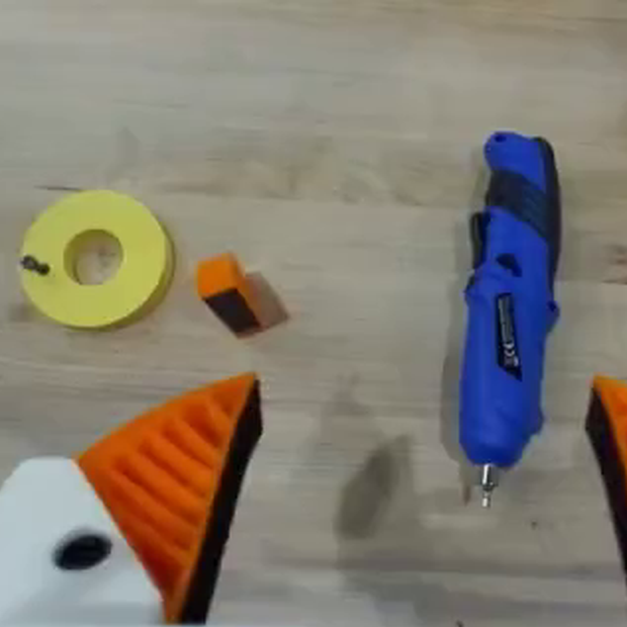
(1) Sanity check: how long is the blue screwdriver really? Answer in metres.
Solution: 0.201 metres
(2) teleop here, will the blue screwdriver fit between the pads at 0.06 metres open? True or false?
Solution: True
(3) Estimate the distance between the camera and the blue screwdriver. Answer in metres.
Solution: 0.425 metres
